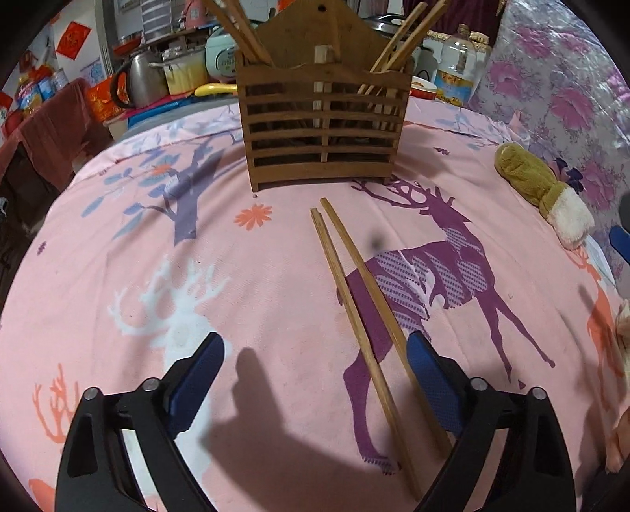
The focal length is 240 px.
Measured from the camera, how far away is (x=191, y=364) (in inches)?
3.16

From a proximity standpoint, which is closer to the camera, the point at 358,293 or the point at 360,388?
the point at 360,388

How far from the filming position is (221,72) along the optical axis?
1.703 ft

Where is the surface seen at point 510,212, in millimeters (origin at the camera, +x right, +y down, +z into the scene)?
(234, -67, 216)

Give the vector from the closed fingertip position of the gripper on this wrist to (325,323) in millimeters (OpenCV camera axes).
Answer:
(6, -3, 8)

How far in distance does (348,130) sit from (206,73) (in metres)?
0.758

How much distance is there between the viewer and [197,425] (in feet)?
0.322

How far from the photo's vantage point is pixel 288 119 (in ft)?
0.555

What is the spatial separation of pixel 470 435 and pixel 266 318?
0.120 metres

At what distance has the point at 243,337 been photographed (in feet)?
0.430

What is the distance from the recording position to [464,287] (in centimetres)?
15.6

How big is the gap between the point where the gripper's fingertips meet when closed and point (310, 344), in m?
0.008

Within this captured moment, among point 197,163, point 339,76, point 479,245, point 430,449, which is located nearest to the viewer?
point 430,449

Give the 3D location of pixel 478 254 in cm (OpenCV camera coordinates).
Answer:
(14.1, -1.2, 17.5)

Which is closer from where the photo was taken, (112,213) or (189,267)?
(189,267)

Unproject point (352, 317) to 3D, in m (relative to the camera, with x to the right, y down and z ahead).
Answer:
(0.021, 0.029, 0.140)

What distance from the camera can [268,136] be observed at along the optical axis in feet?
0.584

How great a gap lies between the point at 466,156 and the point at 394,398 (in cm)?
35.8

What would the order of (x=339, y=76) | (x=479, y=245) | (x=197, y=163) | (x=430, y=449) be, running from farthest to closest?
(x=197, y=163) > (x=479, y=245) > (x=339, y=76) > (x=430, y=449)

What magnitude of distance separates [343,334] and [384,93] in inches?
7.53

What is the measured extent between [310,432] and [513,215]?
11.89 inches

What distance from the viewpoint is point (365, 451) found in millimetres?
96

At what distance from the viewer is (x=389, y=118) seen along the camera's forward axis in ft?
0.583

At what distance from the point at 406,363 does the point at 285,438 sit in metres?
0.078

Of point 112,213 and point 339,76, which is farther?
point 112,213

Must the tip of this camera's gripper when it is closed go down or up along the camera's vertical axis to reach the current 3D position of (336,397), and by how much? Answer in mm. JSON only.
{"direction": "down", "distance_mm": 33}

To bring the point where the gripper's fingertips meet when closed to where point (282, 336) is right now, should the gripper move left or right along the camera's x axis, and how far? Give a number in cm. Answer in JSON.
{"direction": "left", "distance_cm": 1.9}
